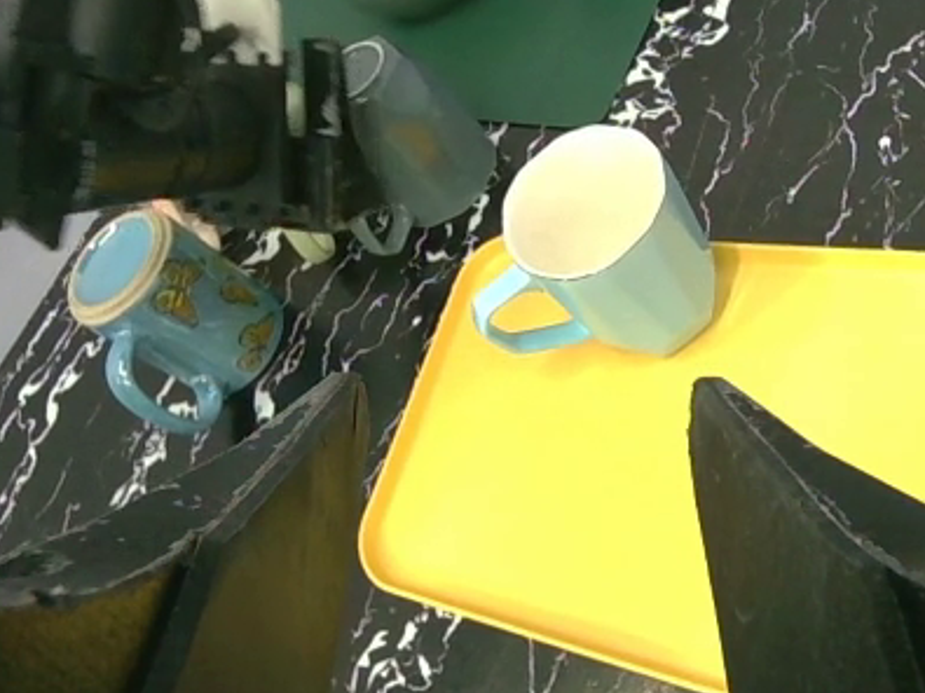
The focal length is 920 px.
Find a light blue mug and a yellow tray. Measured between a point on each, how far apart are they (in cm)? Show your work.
Light blue mug: pixel (169, 305), depth ≈ 55.8 cm
Yellow tray: pixel (530, 513), depth ≈ 47.6 cm
Offset in the image plane ≈ 24.5 cm
Depth offset = 55.8 − 47.6 = 8.2 cm
Total distance = √(offset in the image plane² + depth offset²) = √(24.5² + 8.2²) = 25.8 cm
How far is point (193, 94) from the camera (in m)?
0.415
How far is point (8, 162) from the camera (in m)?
0.346
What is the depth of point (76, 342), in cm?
73.8
